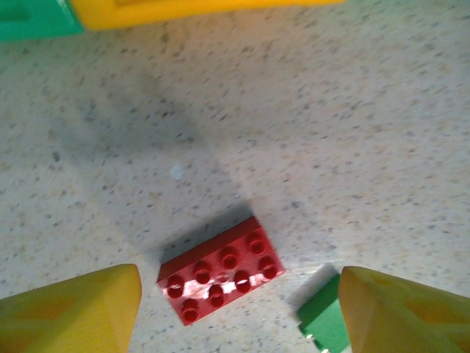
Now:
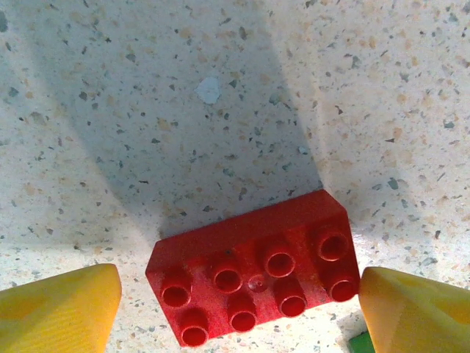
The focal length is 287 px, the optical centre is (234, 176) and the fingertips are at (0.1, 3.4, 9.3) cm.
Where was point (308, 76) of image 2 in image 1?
[230, 155]
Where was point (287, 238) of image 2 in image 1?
[234, 247]
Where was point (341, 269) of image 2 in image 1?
[267, 260]
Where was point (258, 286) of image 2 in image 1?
[222, 278]
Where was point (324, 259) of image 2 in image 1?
[254, 255]
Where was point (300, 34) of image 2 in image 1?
[221, 134]
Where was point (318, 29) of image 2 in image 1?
[230, 131]
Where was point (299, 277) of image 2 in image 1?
[245, 269]
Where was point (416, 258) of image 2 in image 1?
[323, 247]
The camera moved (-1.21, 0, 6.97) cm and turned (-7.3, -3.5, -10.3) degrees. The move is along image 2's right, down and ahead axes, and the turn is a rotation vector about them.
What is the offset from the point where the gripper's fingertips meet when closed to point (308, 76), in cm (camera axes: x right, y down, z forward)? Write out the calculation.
Match in image 1: (230, 155)
Lens distortion: small
Without the rotation = (230, 155) rotated by (7.3, 3.5, 10.3) degrees = (255, 119)
Parallax in x = 255 − 308 = -53 px
Pixels from centre = 255 − 234 = 21 px
Depth = (focal length × move right − pixels from centre × move ahead) ÷ parallax = (287 × (-1.21) − 21 × 6.97) ÷ (-53) = (-347.27 − 146.37) ÷ (-53) = -493.64 ÷ (-53) = 9.3 cm
Right of the camera = (x − centre x) × depth ÷ focal length = (308 − 234) × 9.3 ÷ 287 = 2.4 cm
Down from the camera = (y − centre y) × depth ÷ focal length = (76 − 176) × 9.3 ÷ 287 = -3.2 cm
Offset = (right, down, depth) − fingertips = (2.4, -3.2, 9.3) − (0.1, 3.4, 9.3) = (2.3, -6.6, 0.0) cm
Between the fingers? no
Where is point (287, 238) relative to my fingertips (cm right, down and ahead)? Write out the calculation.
Match in image 1: (234, 247)
Lens distortion: small
Without the rotation = (234, 247) rotated by (7.3, 3.5, 10.3) degrees = (242, 210)
Parallax in x = 242 − 287 = -45 px
Pixels from centre = 242 − 234 = 8 px
Depth = (focal length × move right − pixels from centre × move ahead) ÷ parallax = (287 × (-1.21) − 8 × 6.97) ÷ (-45) = (-347.27 − 55.76) ÷ (-45) = -403.03 ÷ (-45) = 9.0 cm
Right of the camera = (x − centre x) × depth ÷ focal length = (287 − 234) × 9.0 ÷ 287 = 1.7 cm
Down from the camera = (y − centre y) × depth ÷ focal length = (238 − 176) × 9.0 ÷ 287 = 1.9 cm
Offset = (right, down, depth) − fingertips = (1.7, 1.9, 9.0) − (0.1, 3.4, 9.3) = (1.6, -1.5, -0.3) cm
Between the fingers? maybe
